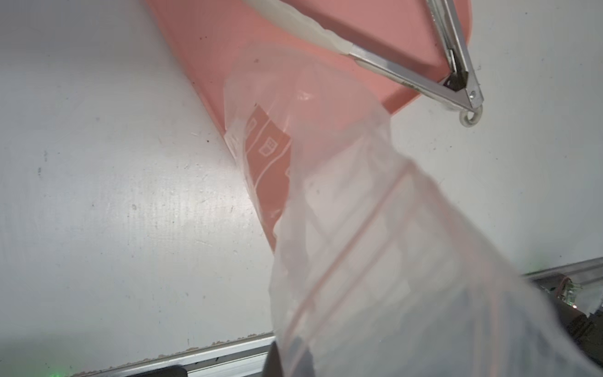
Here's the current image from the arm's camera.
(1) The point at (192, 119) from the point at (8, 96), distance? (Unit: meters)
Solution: 0.101 m.
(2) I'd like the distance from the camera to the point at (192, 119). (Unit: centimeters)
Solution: 20.1 cm.
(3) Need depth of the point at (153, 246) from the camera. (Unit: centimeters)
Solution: 22.0 cm.
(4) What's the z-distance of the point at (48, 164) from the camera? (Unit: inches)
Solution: 6.6 in.
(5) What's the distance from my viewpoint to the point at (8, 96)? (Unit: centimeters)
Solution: 14.7 cm.
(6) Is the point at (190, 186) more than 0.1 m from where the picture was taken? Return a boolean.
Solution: True
